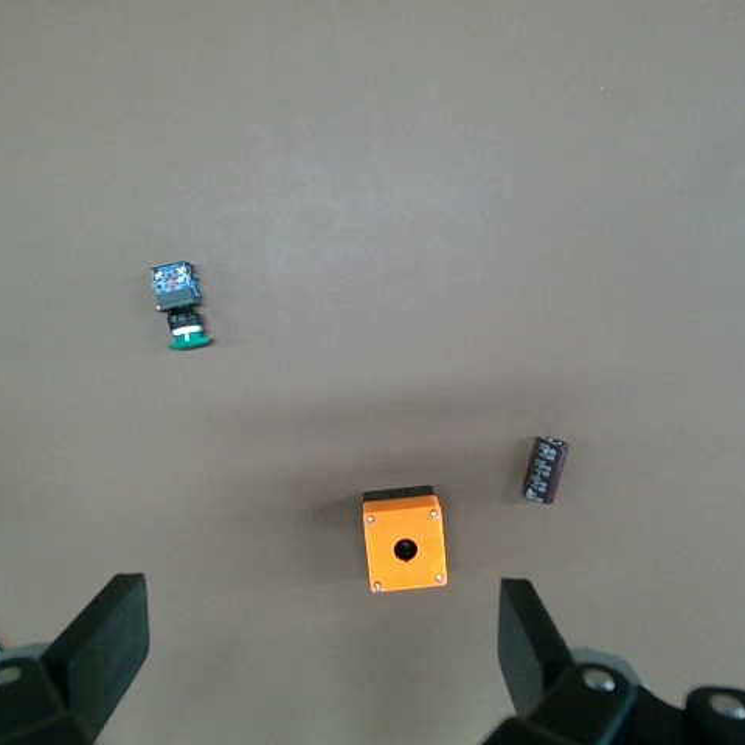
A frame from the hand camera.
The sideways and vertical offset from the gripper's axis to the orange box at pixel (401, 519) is 4 cm to the right and 12 cm down.
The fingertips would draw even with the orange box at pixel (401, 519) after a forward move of 38 cm.
